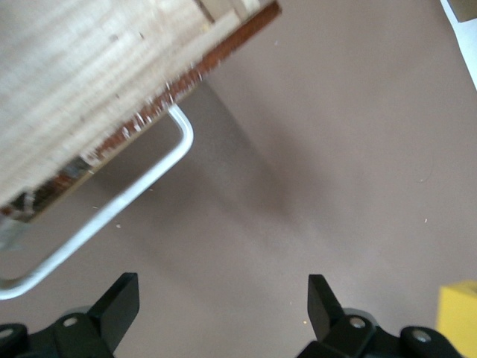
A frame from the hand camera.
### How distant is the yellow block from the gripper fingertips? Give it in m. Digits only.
0.186

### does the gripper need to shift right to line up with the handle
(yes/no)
no

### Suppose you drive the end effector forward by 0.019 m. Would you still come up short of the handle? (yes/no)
no

